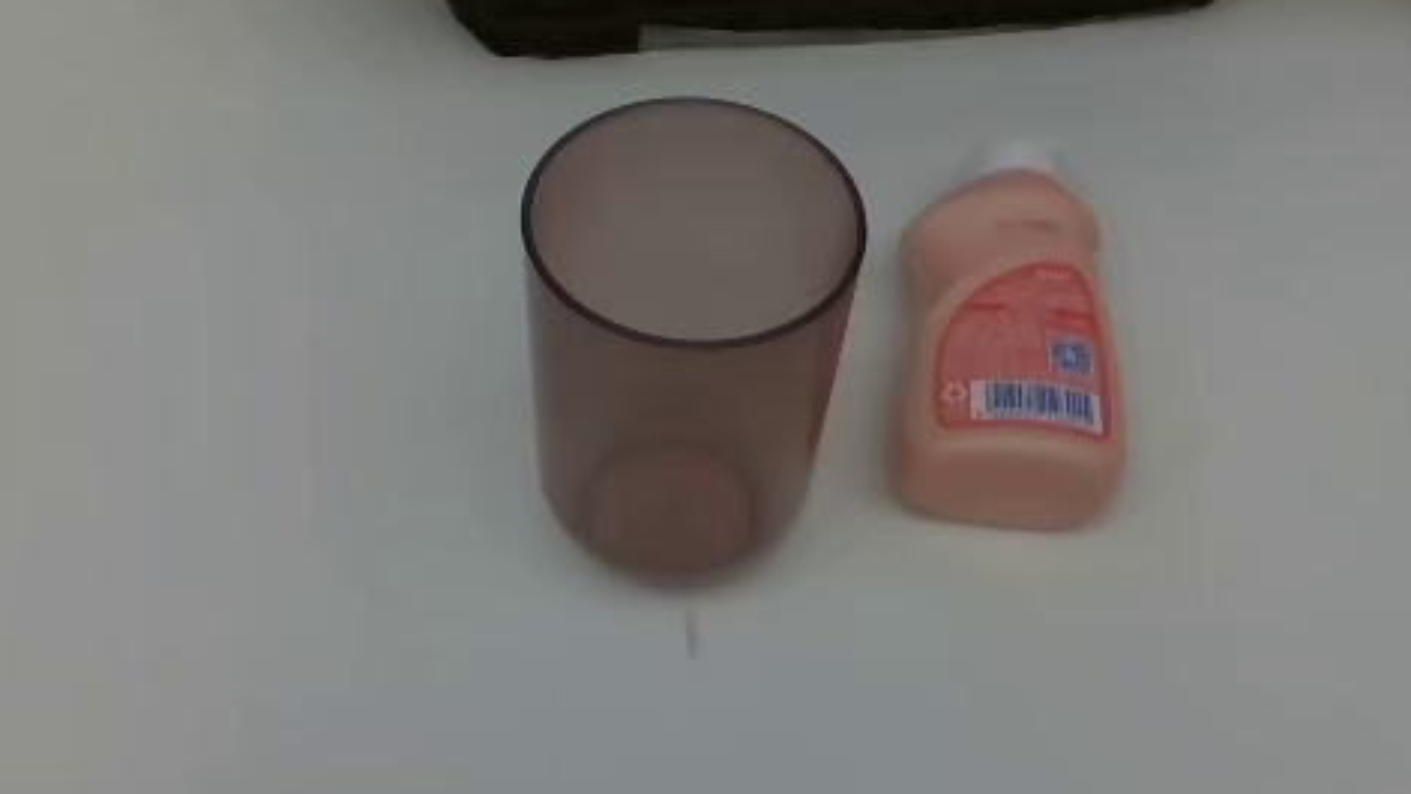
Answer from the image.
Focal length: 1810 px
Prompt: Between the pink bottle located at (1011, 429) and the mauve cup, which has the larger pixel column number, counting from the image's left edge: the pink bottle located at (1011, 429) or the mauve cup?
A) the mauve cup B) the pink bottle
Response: B

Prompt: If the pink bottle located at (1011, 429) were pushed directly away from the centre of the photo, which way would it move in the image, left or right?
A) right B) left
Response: A

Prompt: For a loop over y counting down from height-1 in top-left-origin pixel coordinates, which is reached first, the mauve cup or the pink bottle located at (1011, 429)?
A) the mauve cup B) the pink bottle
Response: B

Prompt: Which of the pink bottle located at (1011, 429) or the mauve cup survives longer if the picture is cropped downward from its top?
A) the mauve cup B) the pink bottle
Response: B

